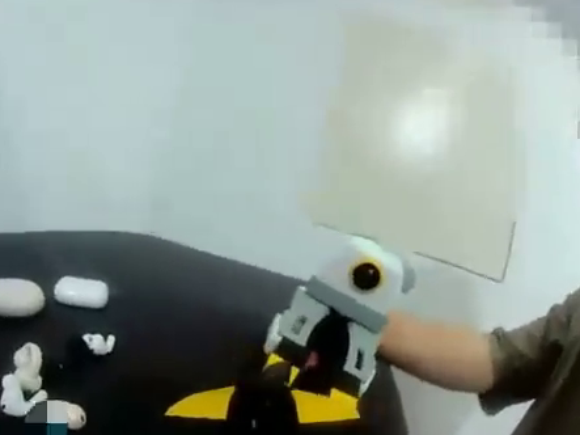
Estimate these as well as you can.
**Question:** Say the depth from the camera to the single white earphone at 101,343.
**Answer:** 149 millimetres

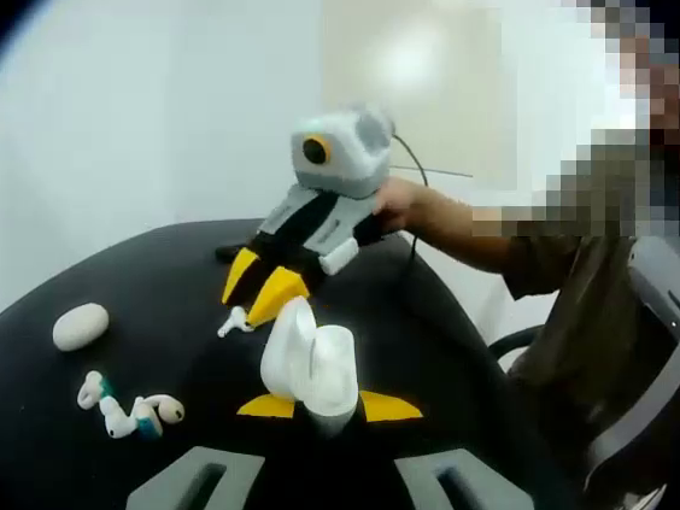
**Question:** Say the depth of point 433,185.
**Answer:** 713 millimetres

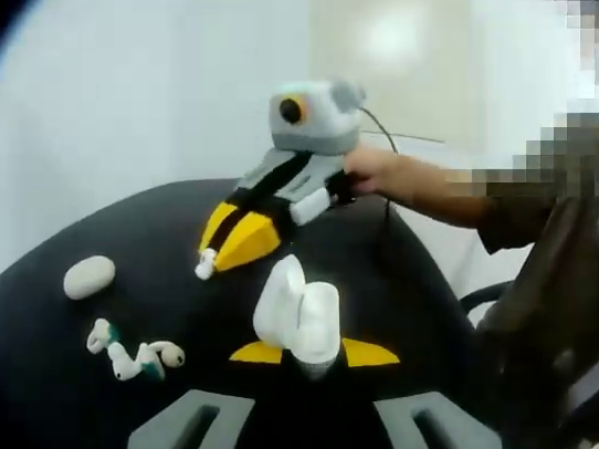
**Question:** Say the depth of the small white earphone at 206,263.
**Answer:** 155 millimetres

